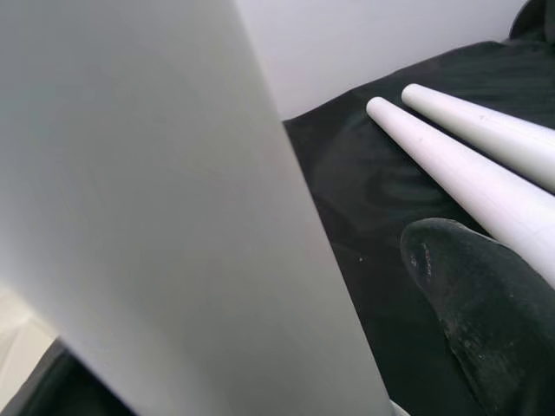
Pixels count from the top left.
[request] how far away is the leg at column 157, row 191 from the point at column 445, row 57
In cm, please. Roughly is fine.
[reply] 51 cm
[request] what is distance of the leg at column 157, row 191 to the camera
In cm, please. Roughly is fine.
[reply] 6 cm
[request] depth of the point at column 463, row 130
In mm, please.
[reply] 280 mm
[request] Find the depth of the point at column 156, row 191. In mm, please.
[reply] 61 mm
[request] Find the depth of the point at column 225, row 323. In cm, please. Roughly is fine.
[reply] 7 cm
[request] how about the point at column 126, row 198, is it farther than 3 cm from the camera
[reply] yes
